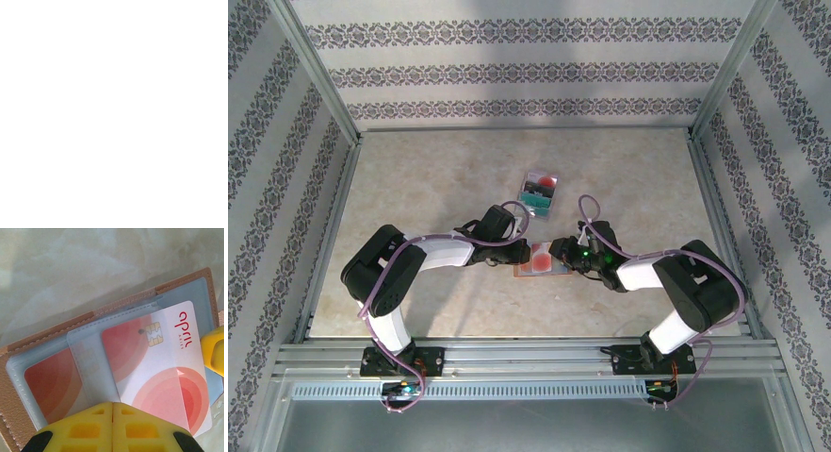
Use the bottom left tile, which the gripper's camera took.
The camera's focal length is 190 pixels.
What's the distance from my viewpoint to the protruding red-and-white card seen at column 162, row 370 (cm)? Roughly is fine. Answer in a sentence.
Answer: The estimated depth of the protruding red-and-white card seen at column 162, row 370 from the camera is 10 cm.
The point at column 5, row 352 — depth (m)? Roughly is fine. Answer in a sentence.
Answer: The point at column 5, row 352 sits 0.08 m from the camera.
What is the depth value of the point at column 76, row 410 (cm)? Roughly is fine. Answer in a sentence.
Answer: In camera coordinates, the point at column 76, row 410 has a depth of 9 cm.
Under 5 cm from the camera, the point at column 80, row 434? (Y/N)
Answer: N
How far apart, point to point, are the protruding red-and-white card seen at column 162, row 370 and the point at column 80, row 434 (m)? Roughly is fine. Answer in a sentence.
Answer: The estimated distance from the point at column 80, row 434 to the protruding red-and-white card seen at column 162, row 370 is 0.05 m.
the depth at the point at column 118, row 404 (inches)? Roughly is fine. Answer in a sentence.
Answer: The point at column 118, row 404 sits 3 in from the camera.
